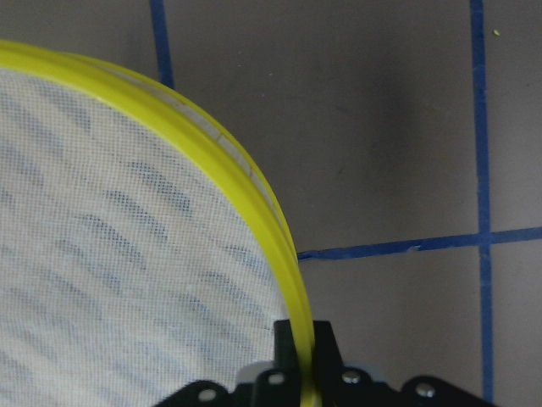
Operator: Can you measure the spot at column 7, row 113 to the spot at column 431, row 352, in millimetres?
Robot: 341 millimetres.
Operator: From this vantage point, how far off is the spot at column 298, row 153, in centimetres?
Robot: 30.5 centimetres.
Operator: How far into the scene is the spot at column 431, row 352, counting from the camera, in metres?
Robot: 0.335 metres.
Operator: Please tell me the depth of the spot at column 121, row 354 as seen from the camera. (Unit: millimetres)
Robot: 162 millimetres.
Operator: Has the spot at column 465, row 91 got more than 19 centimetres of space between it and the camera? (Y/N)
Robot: Y.
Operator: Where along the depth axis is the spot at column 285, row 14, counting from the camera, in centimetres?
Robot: 28.9 centimetres.
